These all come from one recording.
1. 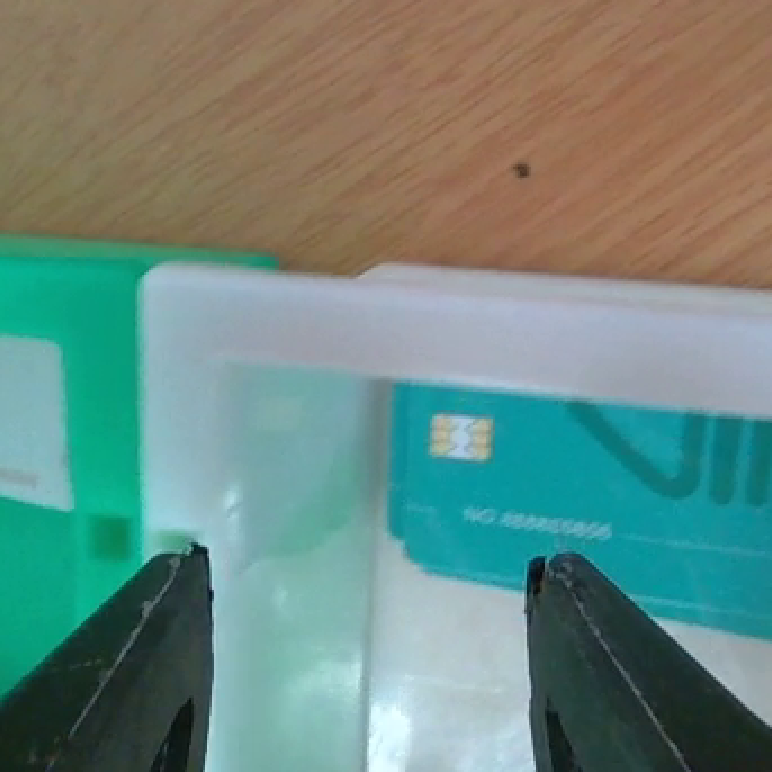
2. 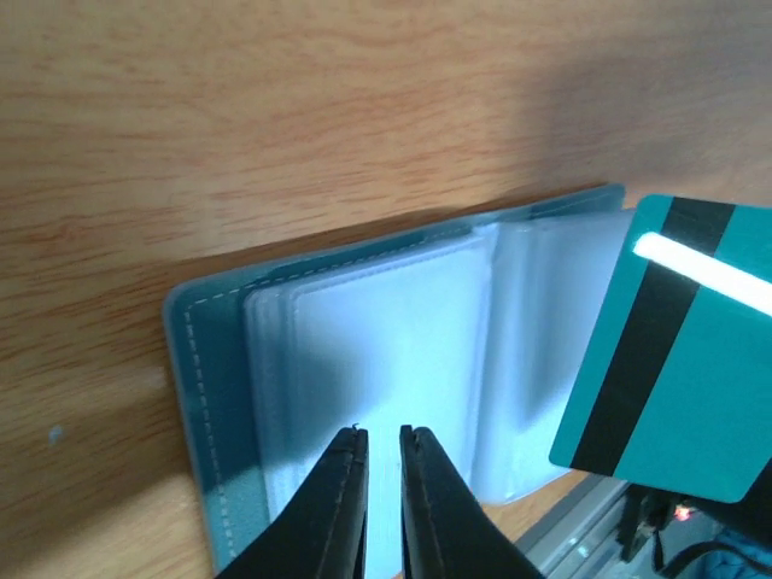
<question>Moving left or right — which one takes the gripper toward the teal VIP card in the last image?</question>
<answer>right</answer>
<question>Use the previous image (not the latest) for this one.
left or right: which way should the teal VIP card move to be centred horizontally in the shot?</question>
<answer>left</answer>
